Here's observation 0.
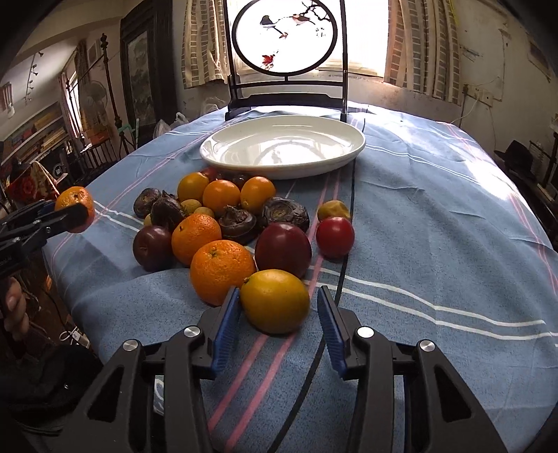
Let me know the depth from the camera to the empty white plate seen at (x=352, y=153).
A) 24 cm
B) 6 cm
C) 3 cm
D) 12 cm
A
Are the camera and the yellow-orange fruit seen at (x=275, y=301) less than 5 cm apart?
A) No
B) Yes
A
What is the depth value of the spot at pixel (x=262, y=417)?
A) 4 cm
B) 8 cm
B
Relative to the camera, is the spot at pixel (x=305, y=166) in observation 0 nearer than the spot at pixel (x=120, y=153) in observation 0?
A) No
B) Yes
B
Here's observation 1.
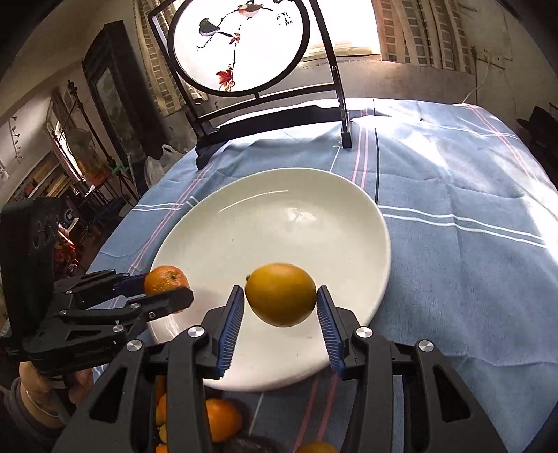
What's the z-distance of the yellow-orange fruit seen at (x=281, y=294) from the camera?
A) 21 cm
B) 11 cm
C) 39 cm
B
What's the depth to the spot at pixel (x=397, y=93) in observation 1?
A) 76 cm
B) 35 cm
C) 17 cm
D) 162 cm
A
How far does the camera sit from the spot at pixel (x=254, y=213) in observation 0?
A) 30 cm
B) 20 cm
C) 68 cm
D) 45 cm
B
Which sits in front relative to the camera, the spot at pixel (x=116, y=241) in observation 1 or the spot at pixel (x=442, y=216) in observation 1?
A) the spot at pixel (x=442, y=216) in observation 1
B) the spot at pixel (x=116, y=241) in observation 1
A
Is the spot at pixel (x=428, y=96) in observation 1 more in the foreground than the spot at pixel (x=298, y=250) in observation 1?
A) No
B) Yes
A
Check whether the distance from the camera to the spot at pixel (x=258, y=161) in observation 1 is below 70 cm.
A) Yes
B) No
A
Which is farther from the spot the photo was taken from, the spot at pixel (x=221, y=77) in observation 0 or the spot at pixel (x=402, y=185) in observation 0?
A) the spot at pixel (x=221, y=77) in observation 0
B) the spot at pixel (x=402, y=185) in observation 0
A
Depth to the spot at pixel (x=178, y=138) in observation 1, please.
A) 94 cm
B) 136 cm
B
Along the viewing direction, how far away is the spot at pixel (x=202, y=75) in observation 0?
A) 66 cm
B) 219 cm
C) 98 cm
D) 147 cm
C
